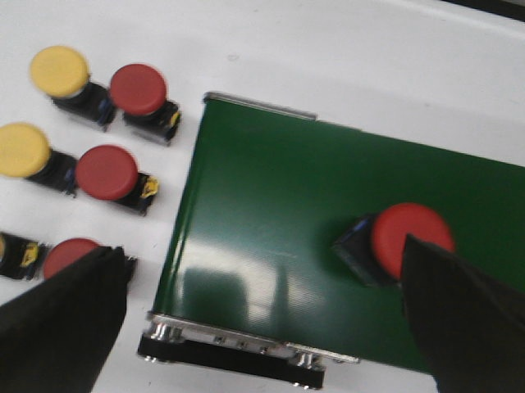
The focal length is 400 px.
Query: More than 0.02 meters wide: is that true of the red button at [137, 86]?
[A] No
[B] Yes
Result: B
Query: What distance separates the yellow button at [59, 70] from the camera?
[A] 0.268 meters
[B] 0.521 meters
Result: A
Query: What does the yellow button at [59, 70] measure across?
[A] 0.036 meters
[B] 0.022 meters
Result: A
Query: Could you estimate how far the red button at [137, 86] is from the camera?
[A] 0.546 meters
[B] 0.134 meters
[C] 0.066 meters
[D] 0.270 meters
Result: D
